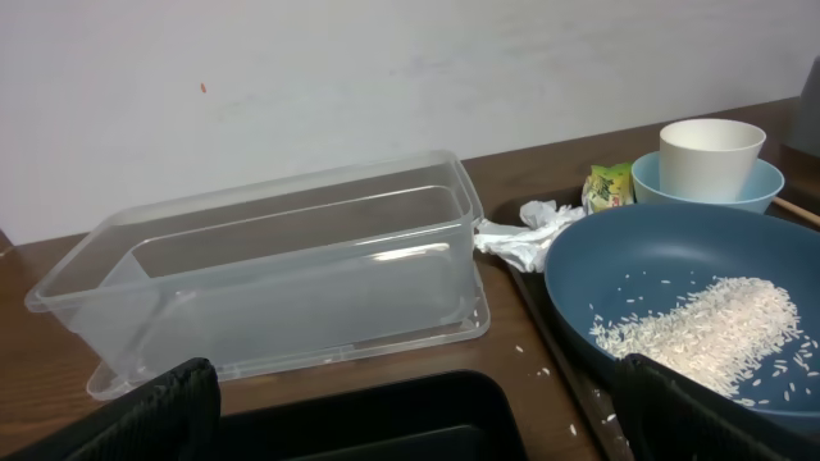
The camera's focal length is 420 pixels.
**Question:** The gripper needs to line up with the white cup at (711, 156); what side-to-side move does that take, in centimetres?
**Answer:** right 24.5cm

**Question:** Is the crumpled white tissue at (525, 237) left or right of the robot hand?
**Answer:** right

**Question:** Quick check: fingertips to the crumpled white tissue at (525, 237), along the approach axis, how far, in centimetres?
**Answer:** around 25.4cm

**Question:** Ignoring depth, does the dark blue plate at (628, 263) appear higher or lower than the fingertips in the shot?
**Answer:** higher

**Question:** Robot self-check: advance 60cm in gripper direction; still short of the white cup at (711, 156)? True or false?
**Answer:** false

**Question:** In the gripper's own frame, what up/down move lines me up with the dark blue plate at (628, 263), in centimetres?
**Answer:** down 10.4cm

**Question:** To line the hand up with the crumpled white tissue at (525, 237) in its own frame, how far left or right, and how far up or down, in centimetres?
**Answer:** right 9.9cm, down 9.3cm

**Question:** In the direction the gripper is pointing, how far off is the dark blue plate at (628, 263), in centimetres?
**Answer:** around 22.9cm

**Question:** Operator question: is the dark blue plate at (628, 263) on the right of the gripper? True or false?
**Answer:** true

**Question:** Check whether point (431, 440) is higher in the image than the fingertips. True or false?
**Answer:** false

